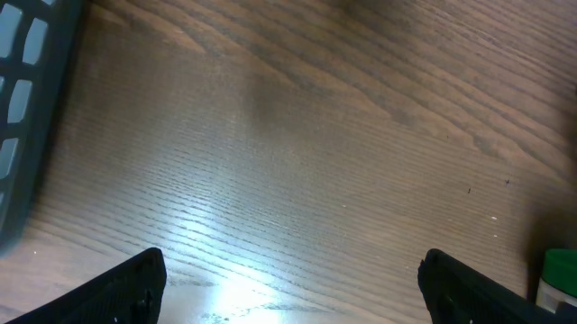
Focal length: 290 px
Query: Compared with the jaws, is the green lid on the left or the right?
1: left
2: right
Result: 2
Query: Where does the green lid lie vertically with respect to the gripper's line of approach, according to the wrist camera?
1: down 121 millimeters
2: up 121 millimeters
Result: 1
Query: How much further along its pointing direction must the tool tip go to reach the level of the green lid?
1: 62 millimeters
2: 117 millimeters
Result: 2
